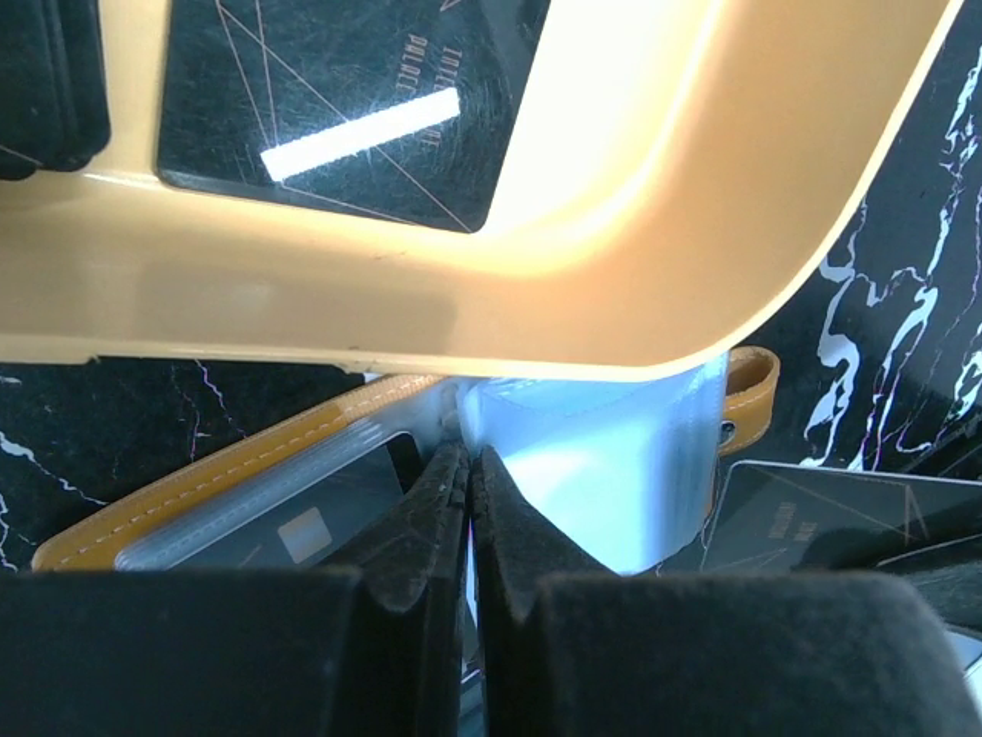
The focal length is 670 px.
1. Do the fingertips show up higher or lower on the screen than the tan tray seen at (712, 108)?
In the photo, the fingertips appear lower than the tan tray seen at (712, 108).
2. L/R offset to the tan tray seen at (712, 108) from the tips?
4.7 centimeters to the right, roughly.
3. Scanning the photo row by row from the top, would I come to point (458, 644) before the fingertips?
No.
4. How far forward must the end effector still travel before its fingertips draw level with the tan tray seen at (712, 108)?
Approx. 3.6 centimeters.
